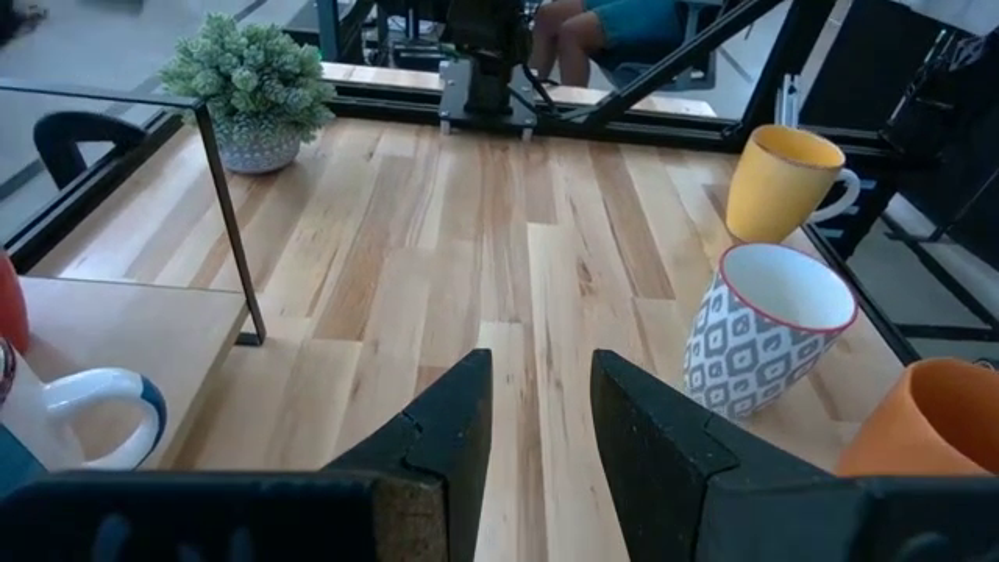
My camera shows the blue mug at <39, 406>; should I move up or down in this frame to point straight at it?
Down in the wrist-cam view.

where's the pale handle at <99, 384> from the tool tip, lateral vertical and depth
In cm, please.
16.5 centimetres to the left, 4.6 centimetres down and 6.9 centimetres forward in the gripper frame.

L/R offset to the patterned mug at <789, 291> from the tips in cm?
Roughly 18.8 centimetres to the right.

would 8 centimetres of forward travel leave the gripper short of the blue mug at <39, 406>
Yes or no?
no

Horizontal alignment with the blue mug at <39, 406> requires moving which way, left or right?
Confirmed: left.

How far to go forward till I'm level with the patterned mug at <789, 291> in cm?
23.2 centimetres ahead.

